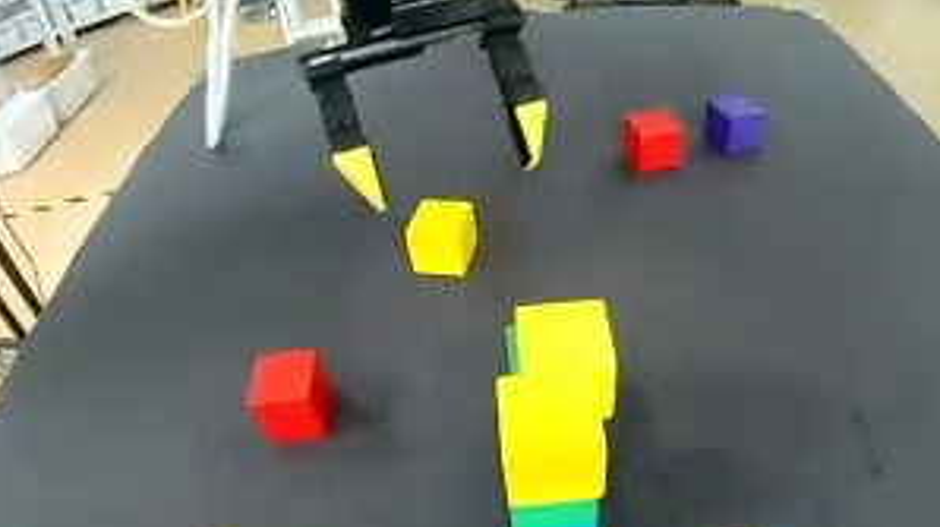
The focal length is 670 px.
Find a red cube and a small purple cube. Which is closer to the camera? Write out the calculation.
Red cube: at (285, 392), depth ≈ 28.8 cm
Small purple cube: at (736, 124), depth ≈ 41.7 cm
Comparison: 28.8 < 41.7
Closer: red cube
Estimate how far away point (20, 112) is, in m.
2.30
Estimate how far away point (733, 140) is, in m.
0.43
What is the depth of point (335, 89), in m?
0.36
